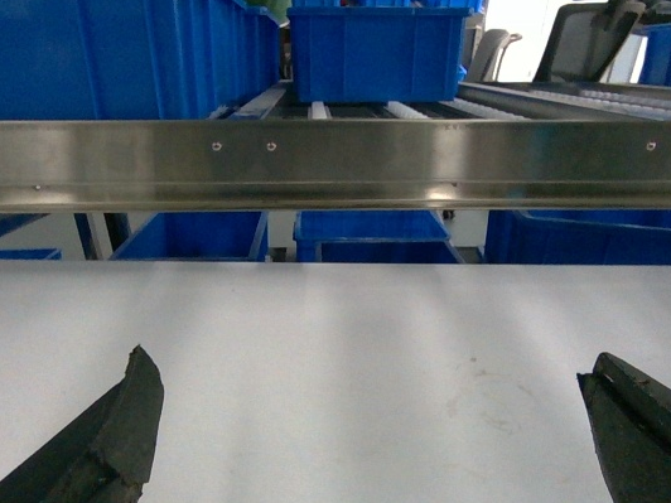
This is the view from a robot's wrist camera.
The camera is separated from the table at (x=334, y=368) by 46.8 cm.
The camera is separated from the spot at pixel (x=519, y=317) by 54.7 cm.
The camera is separated from the spot at pixel (x=230, y=335) by 50.8 cm.
The camera is separated from the spot at pixel (x=454, y=424) by 41.3 cm.
The camera is separated from the spot at pixel (x=96, y=485) by 8.0 cm.
The camera is separated from the spot at pixel (x=261, y=179) by 54.7 cm.
The camera sees the spot at pixel (x=297, y=48) at a depth of 95.0 cm.
